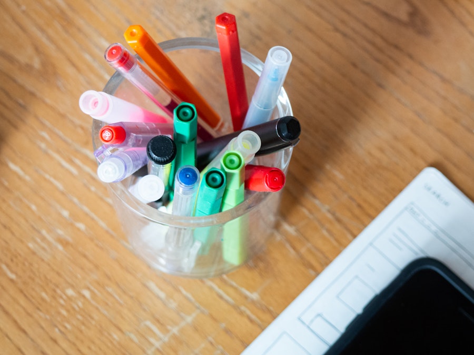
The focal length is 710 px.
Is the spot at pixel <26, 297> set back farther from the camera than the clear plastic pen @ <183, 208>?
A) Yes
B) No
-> A) Yes
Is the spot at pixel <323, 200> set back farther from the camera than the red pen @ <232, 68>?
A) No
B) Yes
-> B) Yes
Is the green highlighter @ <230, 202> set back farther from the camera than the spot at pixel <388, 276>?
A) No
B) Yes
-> A) No
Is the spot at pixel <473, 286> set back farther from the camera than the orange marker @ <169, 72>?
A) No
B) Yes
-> B) Yes
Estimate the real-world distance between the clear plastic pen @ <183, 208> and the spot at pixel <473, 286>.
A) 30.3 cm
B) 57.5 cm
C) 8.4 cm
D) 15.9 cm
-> D) 15.9 cm
